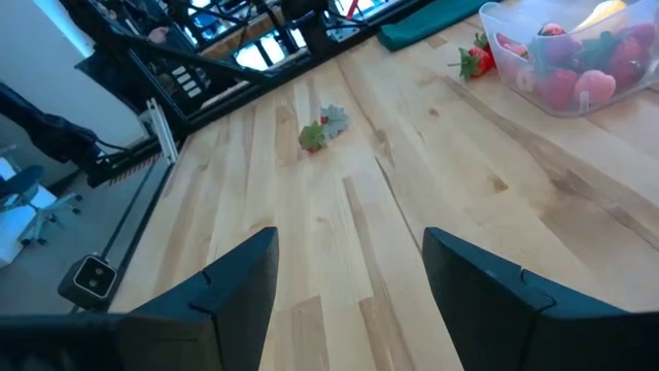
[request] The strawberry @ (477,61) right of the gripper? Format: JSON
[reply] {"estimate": true}
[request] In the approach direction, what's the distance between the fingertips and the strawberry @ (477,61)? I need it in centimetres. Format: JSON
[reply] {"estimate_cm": 32.4}
